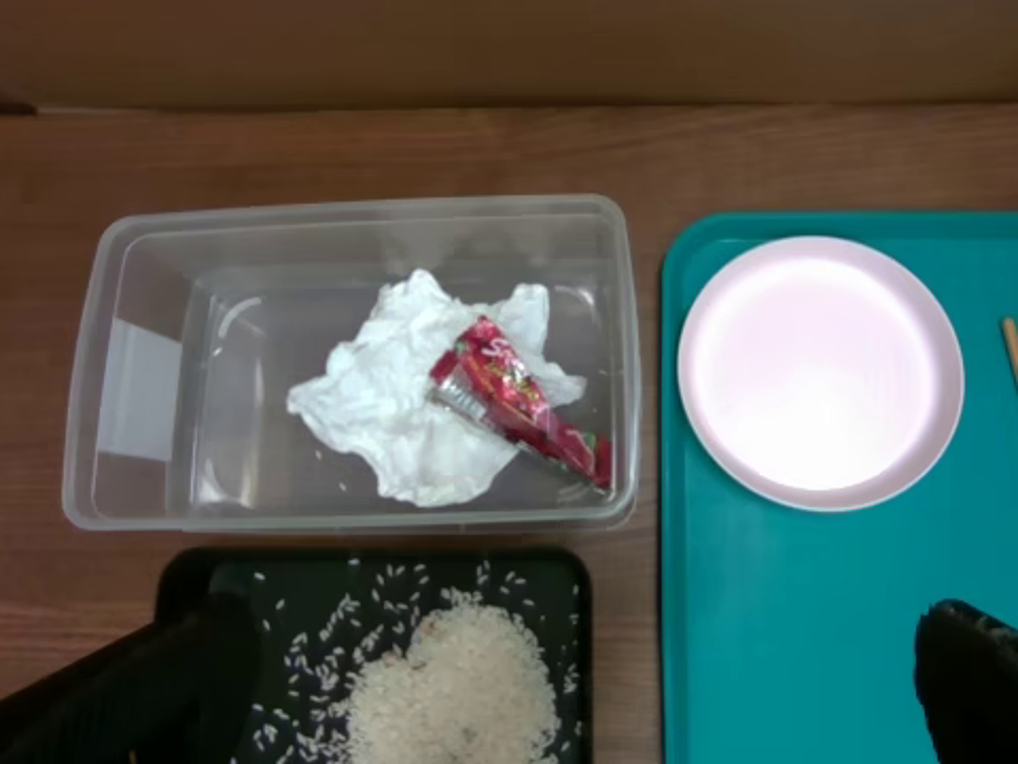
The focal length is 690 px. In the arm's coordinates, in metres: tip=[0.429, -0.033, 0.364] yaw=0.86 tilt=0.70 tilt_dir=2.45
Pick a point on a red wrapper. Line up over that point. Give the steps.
Red wrapper: pixel (488, 389)
Where the gripper would land: (598, 569)
Error right in the picture ≈ -0.068 m
Error up in the picture ≈ 0.109 m
Picture right, in the arm's axes = (cos(yaw), sin(yaw)) = (cos(0.86), sin(0.86)) = (0.652, 0.758)
Picture up, in the arm's axes = (-sin(yaw), cos(yaw)) = (-0.758, 0.652)
Move = error right * picture right + error up * picture up = -0.068 * (0.652, 0.758) + 0.109 * (-0.758, 0.652) = (-0.127, 0.020) m
New position = tip + move = (0.429, -0.033) + (-0.127, 0.020) = (0.302, -0.013) m
Distance to move = sqrt((-0.127)^2 + 0.020^2) = 0.129 m
Already lined up (within 0.02 m)? 0.129 >= 0.02, so no
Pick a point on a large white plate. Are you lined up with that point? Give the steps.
Large white plate: pixel (823, 385)
Where the gripper would land: (598, 569)
Error right in the picture ≈ 0.153 m
Error up in the picture ≈ 0.124 m
Picture right, in the arm's axes = (cos(yaw), sin(yaw)) = (cos(0.86), sin(0.86)) = (0.652, 0.758)
Picture up, in the arm's axes = (-sin(yaw), cos(yaw)) = (-0.758, 0.652)
Move = error right * picture right + error up * picture up = 0.153 * (0.652, 0.758) + 0.124 * (-0.758, 0.652) = (0.006, 0.197) m
New position = tip + move = (0.429, -0.033) + (0.006, 0.197) = (0.435, 0.164) m
Distance to move = sqrt(0.006^2 + 0.197^2) = 0.197 m
Lined up (within 0.02 m)? 0.197 >= 0.02, so no
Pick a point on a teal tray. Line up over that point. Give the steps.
Teal tray: pixel (798, 591)
Where the gripper would land: (598, 569)
Error right in the picture ≈ 0.130 m
Error up in the picture ≈ -0.013 m
Picture right, in the arm's axes = (cos(yaw), sin(yaw)) = (cos(0.86), sin(0.86)) = (0.652, 0.758)
Picture up, in the arm's axes = (-sin(yaw), cos(yaw)) = (-0.758, 0.652)
Move = error right * picture right + error up * picture up = 0.130 * (0.652, 0.758) + (-0.013) * (-0.758, 0.652) = (0.095, 0.090) m
New position = tip + move = (0.429, -0.033) + (0.095, 0.090) = (0.524, 0.057) m
Distance to move = sqrt(0.095^2 + 0.090^2) = 0.131 m
Already lined up (within 0.02 m)? 0.131 >= 0.02, so no
